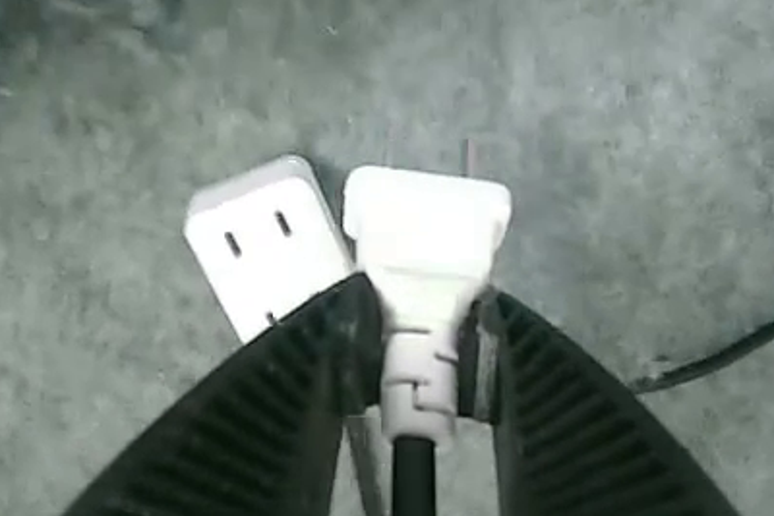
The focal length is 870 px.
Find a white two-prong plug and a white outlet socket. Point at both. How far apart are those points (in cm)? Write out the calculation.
White two-prong plug: pixel (426, 223), depth: about 13.3 cm
White outlet socket: pixel (269, 244), depth: about 20.0 cm
Difference in the image plane: about 4.1 cm
Depth difference = 20.0 - 13.3 = 6.7 cm
Distance = sqrt(difference in the image plane^2 + depth difference^2) = sqrt(4.1^2 + 6.7^2) = 7.9 cm
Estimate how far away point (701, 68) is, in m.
0.23
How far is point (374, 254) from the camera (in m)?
0.13
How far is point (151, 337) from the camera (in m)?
0.22
